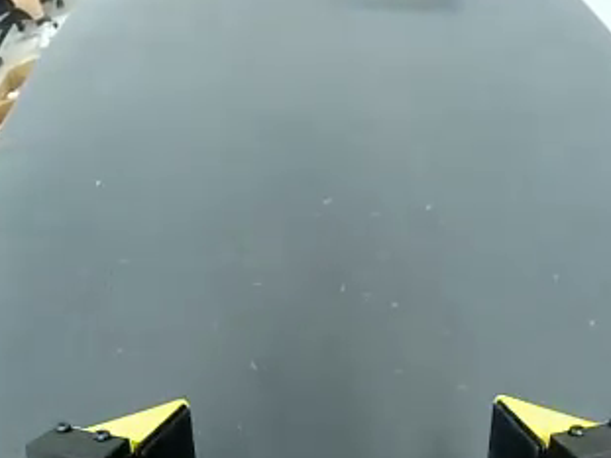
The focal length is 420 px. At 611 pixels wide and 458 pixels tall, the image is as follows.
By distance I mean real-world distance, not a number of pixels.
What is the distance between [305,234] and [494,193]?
125mm

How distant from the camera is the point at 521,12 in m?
0.391

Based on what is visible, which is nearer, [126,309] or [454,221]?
[126,309]

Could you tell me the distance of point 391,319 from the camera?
209 mm

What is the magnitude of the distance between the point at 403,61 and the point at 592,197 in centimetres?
18.8

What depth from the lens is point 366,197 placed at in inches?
9.86

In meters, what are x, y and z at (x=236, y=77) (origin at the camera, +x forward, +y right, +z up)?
(0.319, -0.057, 0.123)

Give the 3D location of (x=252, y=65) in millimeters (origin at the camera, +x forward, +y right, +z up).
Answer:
(328, -46, 136)

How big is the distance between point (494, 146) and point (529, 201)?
0.165 feet

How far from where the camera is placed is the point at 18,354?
202 millimetres

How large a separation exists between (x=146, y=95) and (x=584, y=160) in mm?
354

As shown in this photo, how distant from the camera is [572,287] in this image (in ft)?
0.694

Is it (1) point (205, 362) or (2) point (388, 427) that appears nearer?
(2) point (388, 427)

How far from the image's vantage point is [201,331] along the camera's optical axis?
8.24 inches

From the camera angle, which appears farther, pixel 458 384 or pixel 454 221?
pixel 454 221

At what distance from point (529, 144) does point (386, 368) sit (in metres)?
0.200

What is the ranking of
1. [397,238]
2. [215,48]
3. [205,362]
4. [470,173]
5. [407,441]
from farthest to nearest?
[215,48]
[470,173]
[397,238]
[205,362]
[407,441]

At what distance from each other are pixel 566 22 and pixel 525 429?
19.87 inches

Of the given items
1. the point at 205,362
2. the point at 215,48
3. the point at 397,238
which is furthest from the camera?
the point at 215,48

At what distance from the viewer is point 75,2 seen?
213.9cm

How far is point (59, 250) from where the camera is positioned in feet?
0.787

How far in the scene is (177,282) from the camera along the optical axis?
0.738ft

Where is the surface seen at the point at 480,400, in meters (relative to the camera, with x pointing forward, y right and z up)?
(0.183, 0.087, -0.086)
